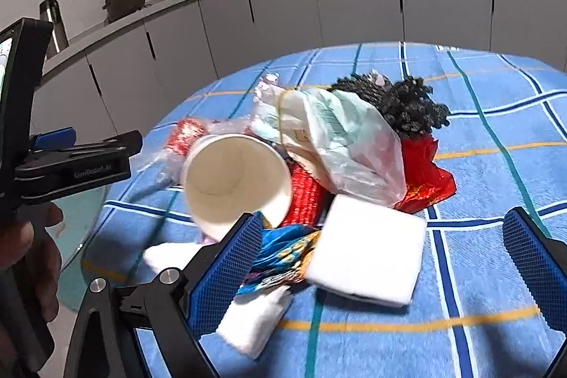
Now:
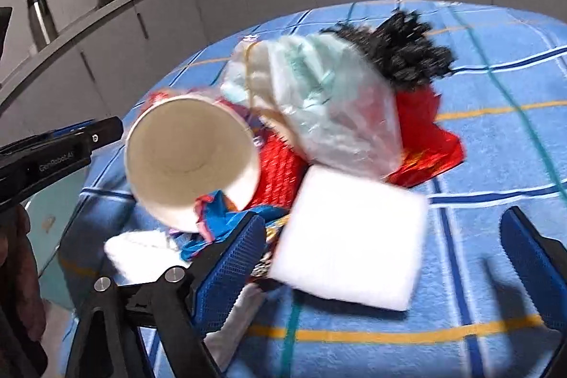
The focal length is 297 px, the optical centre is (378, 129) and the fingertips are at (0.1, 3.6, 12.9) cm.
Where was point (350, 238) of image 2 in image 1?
[367, 250]
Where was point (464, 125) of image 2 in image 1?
[457, 164]
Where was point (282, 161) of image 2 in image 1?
[308, 189]
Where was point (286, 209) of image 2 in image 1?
[311, 228]
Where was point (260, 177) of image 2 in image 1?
[291, 202]
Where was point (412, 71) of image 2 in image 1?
[416, 124]
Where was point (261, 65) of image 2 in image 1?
[292, 111]
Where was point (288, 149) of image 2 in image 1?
[312, 179]
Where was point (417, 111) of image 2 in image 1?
[418, 153]
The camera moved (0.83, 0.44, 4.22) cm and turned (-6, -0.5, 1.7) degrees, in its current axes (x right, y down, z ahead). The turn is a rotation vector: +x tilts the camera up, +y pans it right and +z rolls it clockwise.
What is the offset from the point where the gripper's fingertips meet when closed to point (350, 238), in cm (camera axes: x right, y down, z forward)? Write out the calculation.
Same point in image 1: (367, 250)
Lens distortion: too large to triangulate
Depth ≈ 11.3 cm
Right of the camera ≈ -1.1 cm
Down from the camera ≈ 4.4 cm
From the fingertips = (right, down, depth) - fingertips = (-1.1, 4.4, 11.3) - (0.1, 3.6, 12.9) = (-1.2, 0.8, -1.6) cm
Is that point where the fingertips would close? yes
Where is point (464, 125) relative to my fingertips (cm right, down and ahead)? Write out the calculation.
Same point in image 1: (457, 164)
Lens distortion: small
Without the rotation = (457, 164) rotated by (6, 0.5, -1.7) degrees = (460, 130)
Parallax in y = 130 - 125 = 5 px, too small to triangulate
Depth ≈ 21.1 cm
Right of the camera ≈ 6.3 cm
Down from the camera ≈ -0.3 cm
From the fingertips = (right, down, depth) - fingertips = (6.3, -0.3, 21.1) - (0.1, 3.6, 12.9) = (6.2, -3.9, 8.2) cm
Is that point where the fingertips would close? no
